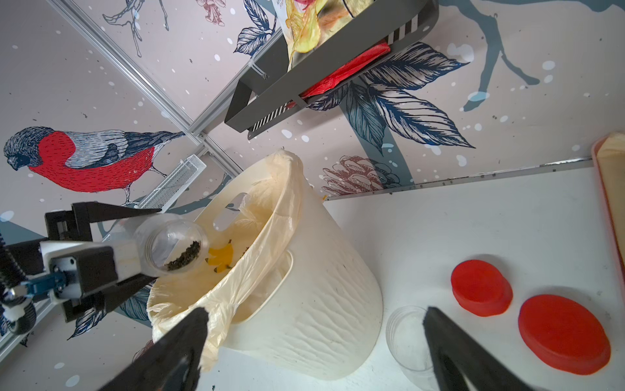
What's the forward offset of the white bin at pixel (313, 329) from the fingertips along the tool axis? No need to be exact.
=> 12 cm
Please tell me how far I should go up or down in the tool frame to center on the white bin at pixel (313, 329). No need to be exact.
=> down by 19 cm
